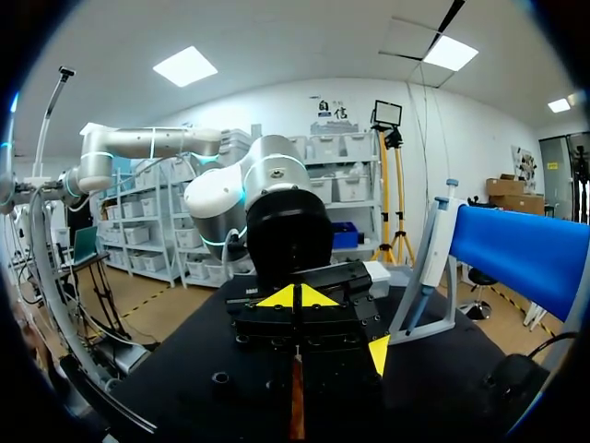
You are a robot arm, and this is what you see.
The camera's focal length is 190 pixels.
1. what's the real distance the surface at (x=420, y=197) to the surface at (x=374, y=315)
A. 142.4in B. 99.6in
B
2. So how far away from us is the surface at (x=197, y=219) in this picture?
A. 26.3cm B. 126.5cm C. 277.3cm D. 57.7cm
A
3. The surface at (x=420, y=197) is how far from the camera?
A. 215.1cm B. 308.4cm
A
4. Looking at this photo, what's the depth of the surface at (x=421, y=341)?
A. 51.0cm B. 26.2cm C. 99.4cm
B
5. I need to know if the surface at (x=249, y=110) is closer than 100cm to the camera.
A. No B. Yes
A
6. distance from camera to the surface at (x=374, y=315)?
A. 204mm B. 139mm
B
